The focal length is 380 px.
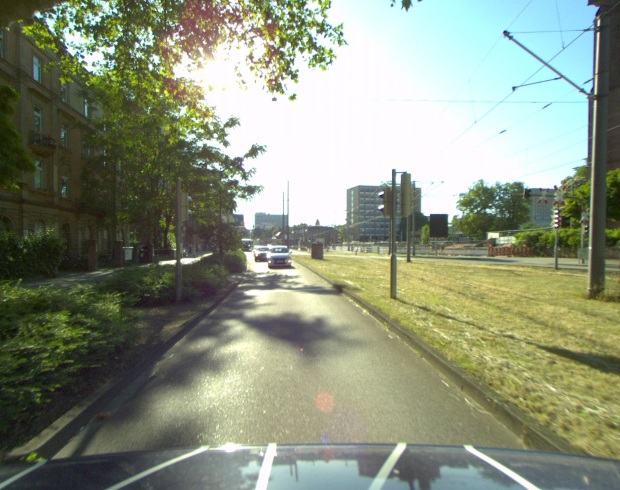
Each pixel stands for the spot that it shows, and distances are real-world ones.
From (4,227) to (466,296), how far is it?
25.4 meters

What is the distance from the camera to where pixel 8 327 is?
12.5 feet

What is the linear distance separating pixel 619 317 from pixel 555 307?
135cm

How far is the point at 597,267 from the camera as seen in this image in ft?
35.1

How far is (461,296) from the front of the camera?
1119 centimetres

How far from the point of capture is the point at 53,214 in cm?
2541

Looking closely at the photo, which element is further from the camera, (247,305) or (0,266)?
(0,266)

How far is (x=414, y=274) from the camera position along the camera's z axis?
18589mm

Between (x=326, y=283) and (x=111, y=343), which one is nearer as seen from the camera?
(x=111, y=343)

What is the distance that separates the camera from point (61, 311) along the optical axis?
4.79 metres

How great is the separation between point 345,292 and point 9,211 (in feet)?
71.1

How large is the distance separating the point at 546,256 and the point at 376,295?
34.8 m

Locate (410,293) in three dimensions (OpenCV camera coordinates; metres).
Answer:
(2.94, 1.48, 11.90)

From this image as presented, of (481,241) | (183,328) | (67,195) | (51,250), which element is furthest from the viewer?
(481,241)

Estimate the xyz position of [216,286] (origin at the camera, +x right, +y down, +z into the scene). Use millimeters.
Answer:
(-3111, 1338, 12149)

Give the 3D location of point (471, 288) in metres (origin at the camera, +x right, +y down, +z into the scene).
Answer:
(5.29, 1.46, 13.38)

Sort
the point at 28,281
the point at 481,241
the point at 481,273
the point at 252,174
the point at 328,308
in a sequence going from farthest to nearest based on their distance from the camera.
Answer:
the point at 481,241, the point at 252,174, the point at 481,273, the point at 28,281, the point at 328,308

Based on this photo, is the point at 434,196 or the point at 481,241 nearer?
the point at 434,196

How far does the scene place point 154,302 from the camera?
921 centimetres

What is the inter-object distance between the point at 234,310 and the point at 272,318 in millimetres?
1705

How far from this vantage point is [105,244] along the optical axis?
3286 centimetres

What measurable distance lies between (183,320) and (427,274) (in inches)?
520

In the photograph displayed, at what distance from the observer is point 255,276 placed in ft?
66.3
